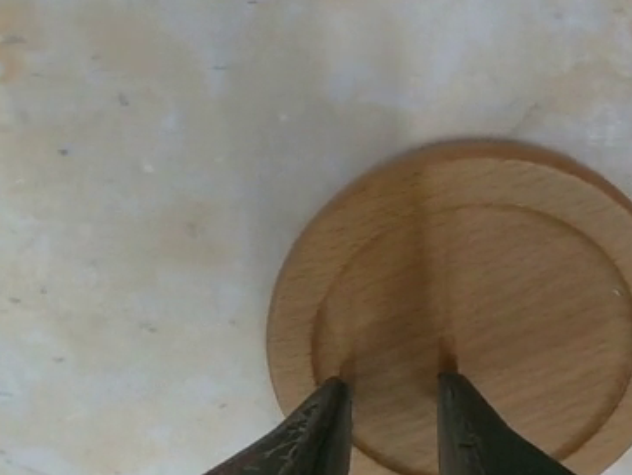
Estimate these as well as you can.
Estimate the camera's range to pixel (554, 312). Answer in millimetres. Roughly 139 millimeters.
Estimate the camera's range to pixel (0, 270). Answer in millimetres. Roughly 155 millimeters.
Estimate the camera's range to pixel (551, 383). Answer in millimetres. Roughly 145 millimeters.
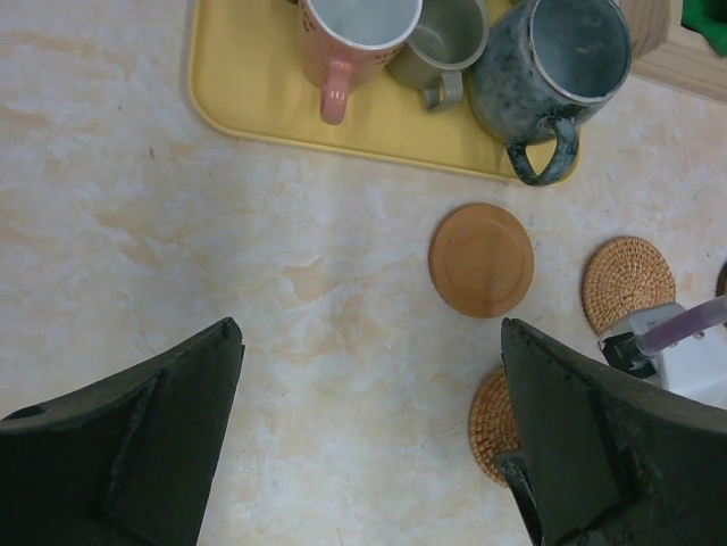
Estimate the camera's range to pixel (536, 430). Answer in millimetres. Roughly 117 millimeters.
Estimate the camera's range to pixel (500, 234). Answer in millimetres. Roughly 353 millimeters.
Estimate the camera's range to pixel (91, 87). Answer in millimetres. Roughly 283 millimeters.
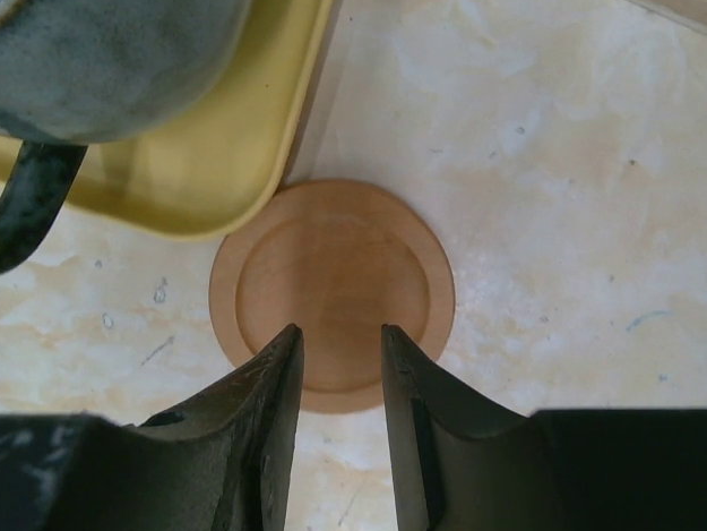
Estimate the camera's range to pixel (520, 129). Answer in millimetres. Roughly 152 millimeters.
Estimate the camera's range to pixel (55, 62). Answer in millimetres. Roughly 76 millimeters.
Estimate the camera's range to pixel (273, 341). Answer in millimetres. Roughly 120 millimeters.
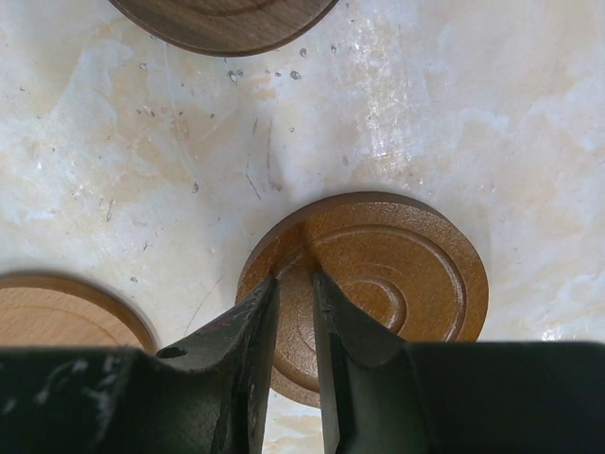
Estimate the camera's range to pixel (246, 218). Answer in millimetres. Roughly 147 millimeters.
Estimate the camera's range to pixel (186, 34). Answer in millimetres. Roughly 112 millimeters.
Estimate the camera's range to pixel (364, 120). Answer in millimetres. Roughly 134 millimeters.
